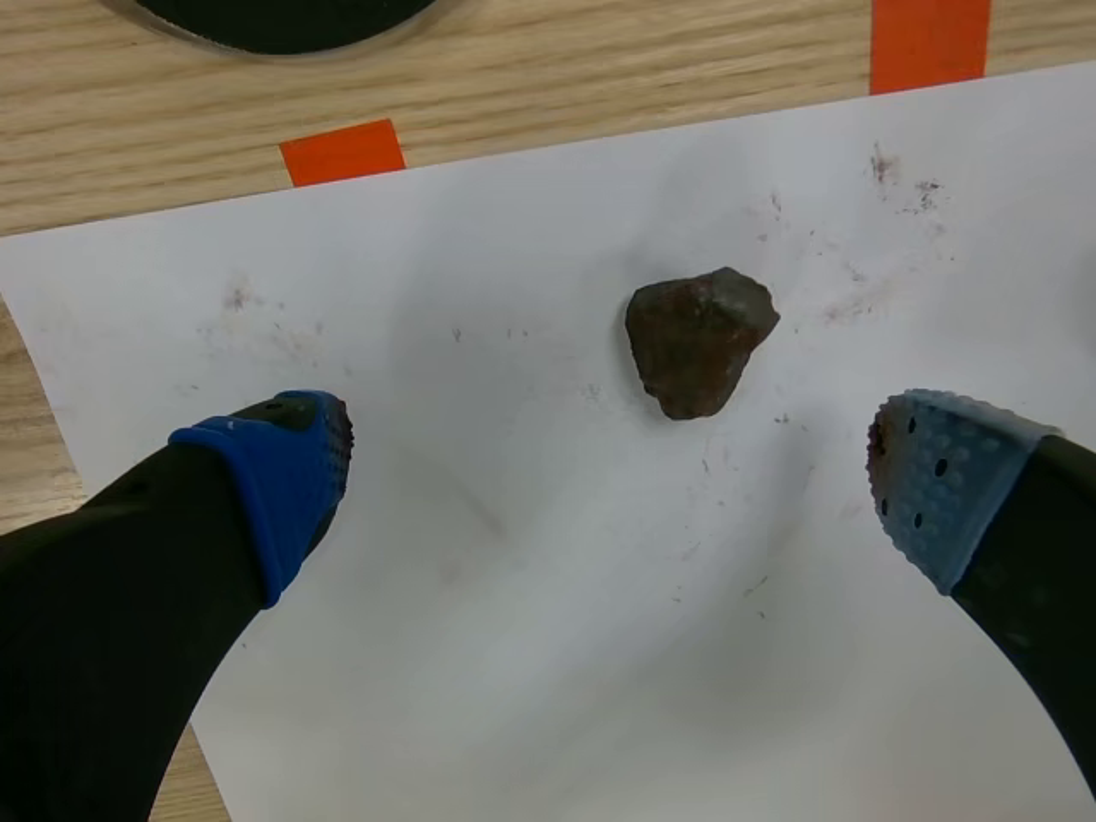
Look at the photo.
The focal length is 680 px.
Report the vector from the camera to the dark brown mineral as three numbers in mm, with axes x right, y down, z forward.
[25, -14, 115]
